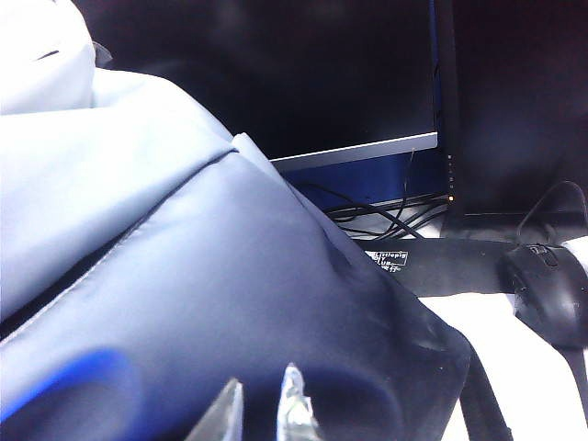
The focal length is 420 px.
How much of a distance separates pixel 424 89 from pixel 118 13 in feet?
1.012

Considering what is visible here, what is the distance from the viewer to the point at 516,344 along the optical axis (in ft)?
1.146

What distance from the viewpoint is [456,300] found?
0.412 metres

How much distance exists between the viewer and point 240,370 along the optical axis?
15.8 cm

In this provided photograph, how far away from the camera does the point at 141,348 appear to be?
152 millimetres

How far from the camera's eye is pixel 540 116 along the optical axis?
1.430ft

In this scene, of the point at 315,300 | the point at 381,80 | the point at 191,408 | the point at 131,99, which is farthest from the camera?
the point at 381,80

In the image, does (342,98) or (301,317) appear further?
(342,98)

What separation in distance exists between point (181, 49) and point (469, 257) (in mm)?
374

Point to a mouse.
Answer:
(551, 294)

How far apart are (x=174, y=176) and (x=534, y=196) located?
17.06 inches

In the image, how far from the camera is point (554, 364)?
1.068 feet

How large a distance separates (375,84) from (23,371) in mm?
381

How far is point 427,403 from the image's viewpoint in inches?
8.01

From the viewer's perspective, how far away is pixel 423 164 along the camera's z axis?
62.0cm

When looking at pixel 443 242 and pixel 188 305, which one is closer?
pixel 188 305

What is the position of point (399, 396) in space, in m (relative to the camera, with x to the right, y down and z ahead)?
(0.045, 0.080, 0.188)

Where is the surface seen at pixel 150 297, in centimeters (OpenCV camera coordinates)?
(-5.9, 3.1, 16.5)
